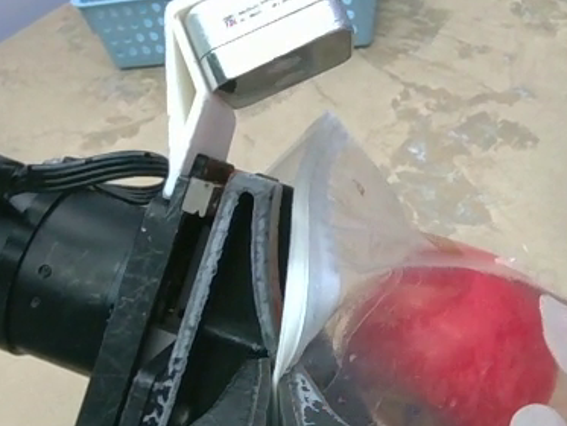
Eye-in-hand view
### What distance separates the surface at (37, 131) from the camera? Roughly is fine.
26 in.

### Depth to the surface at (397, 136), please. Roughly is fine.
21 in.

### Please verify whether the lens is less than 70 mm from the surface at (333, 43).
No.

